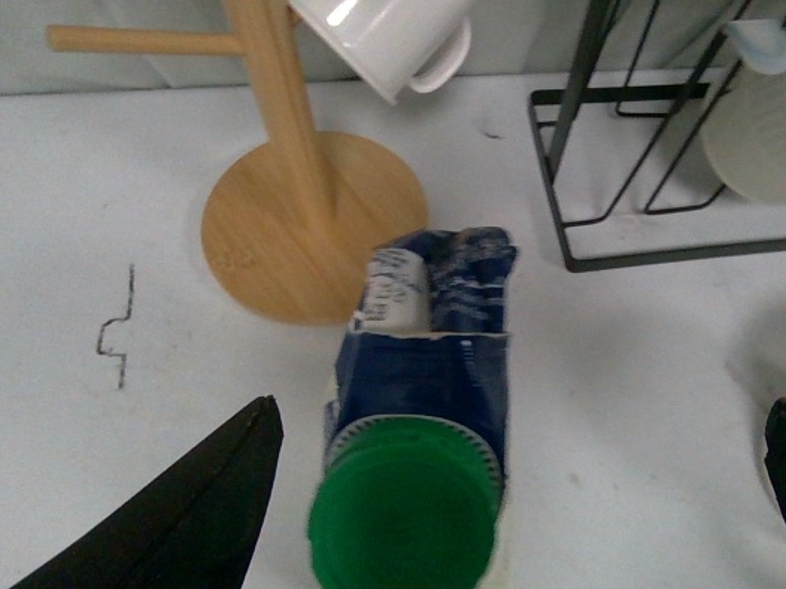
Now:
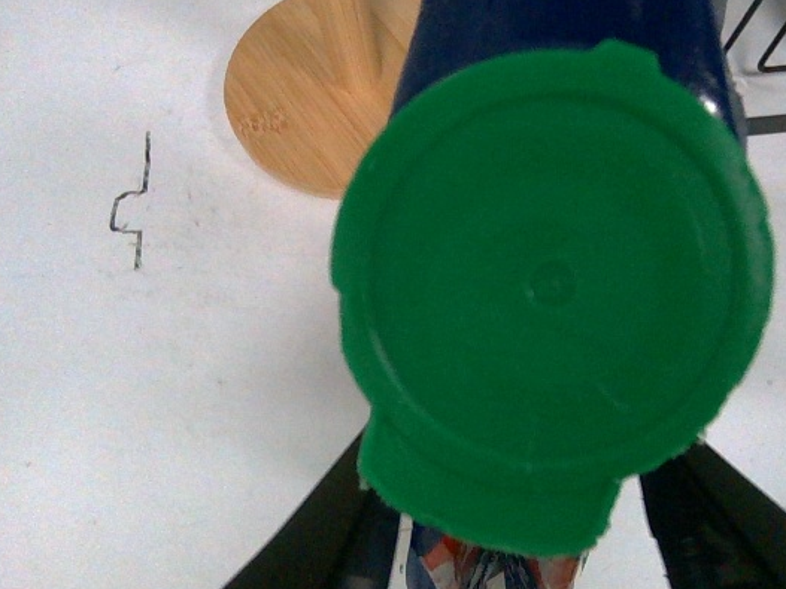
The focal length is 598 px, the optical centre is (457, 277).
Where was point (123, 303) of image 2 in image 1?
[108, 419]
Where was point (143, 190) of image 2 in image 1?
[127, 317]
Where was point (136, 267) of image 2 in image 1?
[120, 387]
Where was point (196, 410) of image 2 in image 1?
hidden
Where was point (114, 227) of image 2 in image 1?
[100, 351]
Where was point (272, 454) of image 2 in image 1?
hidden
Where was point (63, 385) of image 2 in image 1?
[53, 496]
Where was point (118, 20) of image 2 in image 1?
[106, 161]
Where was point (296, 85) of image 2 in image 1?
[262, 226]
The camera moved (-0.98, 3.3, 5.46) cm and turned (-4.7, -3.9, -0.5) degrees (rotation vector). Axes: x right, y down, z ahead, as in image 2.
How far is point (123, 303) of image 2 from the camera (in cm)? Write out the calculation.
In image 1: (108, 419)
Lens distortion: small
Without the rotation = (108, 419) rotated by (4.7, 3.9, 0.5) degrees = (164, 361)
Shift in y = 361 - 303 = 58 px
Pixels from centre = 361 - 277 = 84 px
Depth = (focal length * move down - pixels from centre * move ahead) / shift = (598 * 3.3 - 84 * 5.46) / 58 = (1973.4 - 458.64) / 58 = 1514.76 / 58 = 26.1 cm
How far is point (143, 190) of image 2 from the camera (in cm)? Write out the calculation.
In image 1: (127, 317)
Lens distortion: small
Without the rotation = (127, 317) rotated by (4.7, 3.9, 0.5) degrees = (179, 265)
Shift in y = 265 - 190 = 75 px
Pixels from centre = 265 - 277 = -12 px
Depth = (focal length * move down - pixels from centre * move ahead) / shift = (598 * 3.3 - (-12) * 5.46) / 75 = (1973.4 - (-65.52)) / 75 = 2038.92 / 75 = 27.2 cm
